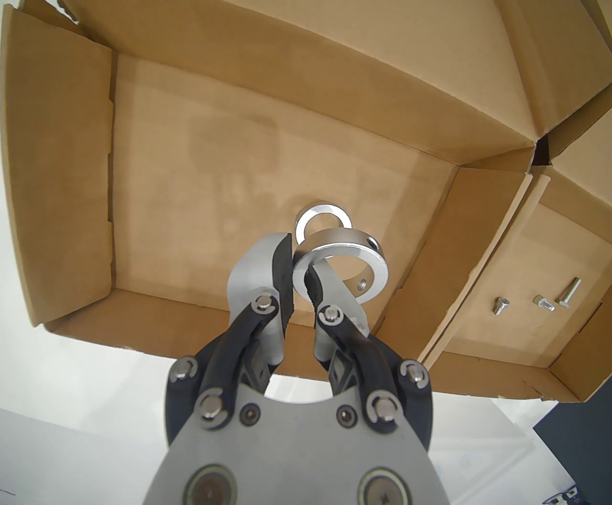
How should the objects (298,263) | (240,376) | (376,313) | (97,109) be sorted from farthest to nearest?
(376,313) > (97,109) > (298,263) > (240,376)

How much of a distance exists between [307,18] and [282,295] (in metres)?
0.14

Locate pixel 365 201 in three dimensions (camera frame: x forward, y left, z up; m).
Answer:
(0.207, -0.062, 0.049)

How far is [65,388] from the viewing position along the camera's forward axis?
29.0 cm

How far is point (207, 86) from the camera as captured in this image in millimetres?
164

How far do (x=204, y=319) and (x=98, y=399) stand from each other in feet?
0.81

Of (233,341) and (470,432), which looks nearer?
(233,341)

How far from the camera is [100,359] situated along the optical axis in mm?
265

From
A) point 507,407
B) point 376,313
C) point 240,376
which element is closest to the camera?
point 240,376

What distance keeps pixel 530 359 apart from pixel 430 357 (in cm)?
26.4

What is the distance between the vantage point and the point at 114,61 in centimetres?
15.2

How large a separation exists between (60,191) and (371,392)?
218 millimetres

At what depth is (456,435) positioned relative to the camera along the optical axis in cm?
32.8

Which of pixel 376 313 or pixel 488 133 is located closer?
pixel 488 133

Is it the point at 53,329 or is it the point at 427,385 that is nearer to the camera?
the point at 427,385

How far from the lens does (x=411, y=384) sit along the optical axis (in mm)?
69

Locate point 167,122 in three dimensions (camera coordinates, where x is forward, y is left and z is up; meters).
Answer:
(0.171, 0.101, 0.103)

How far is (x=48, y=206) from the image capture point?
0.14 metres

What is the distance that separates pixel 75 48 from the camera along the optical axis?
0.12 m

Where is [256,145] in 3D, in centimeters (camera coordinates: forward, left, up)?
(18.3, 3.4, 8.9)

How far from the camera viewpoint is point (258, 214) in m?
0.20

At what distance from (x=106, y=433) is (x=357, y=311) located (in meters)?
0.48

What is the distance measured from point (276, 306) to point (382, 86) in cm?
14.2
